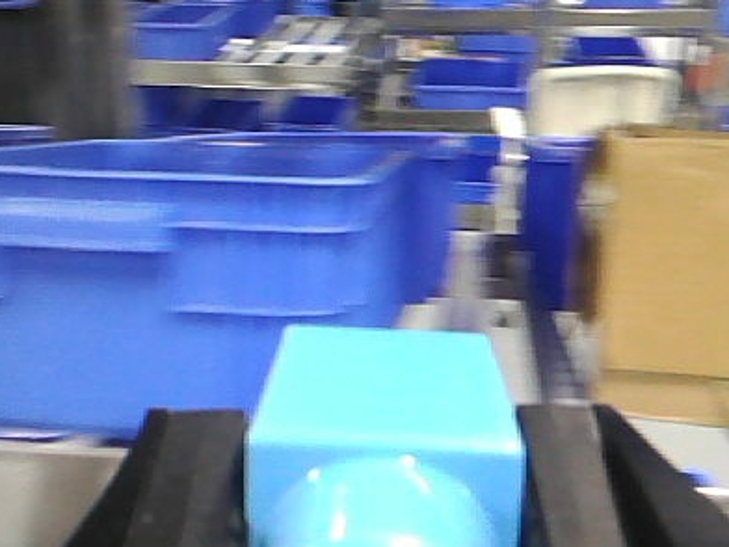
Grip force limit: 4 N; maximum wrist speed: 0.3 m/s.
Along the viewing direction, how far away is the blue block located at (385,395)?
10.8 centimeters

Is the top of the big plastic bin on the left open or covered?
Open

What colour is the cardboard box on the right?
Light brown

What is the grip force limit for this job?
The grip force limit is 4 N.

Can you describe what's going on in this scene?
A light blue, box-shaped object with a shiny rounded front sits between dark gripper fingers at the bottom of the view. Behind it are a large blue plastic bin and a brown cardboard box, with shelves holding more blue bins further back. The background is somewhat blurry.

